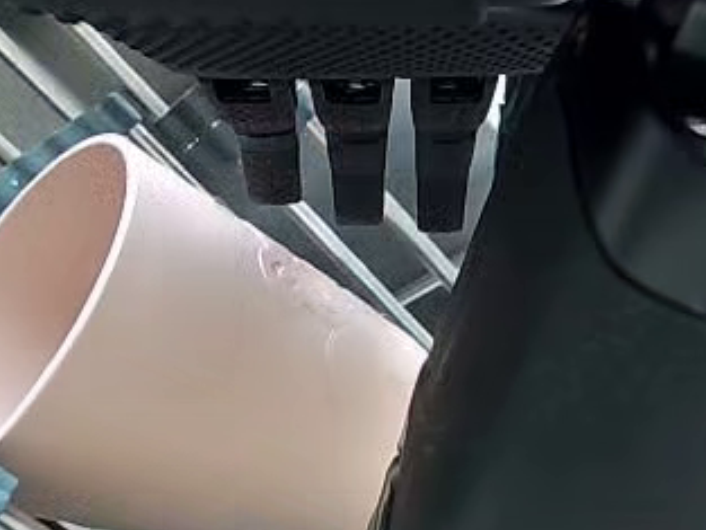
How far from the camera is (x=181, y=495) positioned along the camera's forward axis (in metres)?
0.17

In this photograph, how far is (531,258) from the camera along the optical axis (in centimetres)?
7.1

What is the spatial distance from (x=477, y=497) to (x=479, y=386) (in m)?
0.01

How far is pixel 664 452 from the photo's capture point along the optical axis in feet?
0.23

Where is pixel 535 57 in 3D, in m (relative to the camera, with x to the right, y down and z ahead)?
(0.021, -0.024, 0.076)

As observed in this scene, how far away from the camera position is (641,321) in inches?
2.55

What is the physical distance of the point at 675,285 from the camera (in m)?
0.06

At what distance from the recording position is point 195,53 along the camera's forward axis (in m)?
0.09

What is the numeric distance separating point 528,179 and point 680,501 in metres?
0.04

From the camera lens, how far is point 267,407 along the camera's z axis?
16.9 centimetres

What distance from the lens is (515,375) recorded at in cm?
7.5

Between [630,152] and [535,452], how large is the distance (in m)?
0.04

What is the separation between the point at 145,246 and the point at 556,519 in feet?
0.34

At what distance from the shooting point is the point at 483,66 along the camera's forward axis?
81 mm

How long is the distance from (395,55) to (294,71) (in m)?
0.02

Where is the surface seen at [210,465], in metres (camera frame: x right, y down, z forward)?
(-0.032, 0.045, 0.166)

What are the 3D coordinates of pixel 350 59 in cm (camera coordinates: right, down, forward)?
(0.0, -2.6, 8.6)
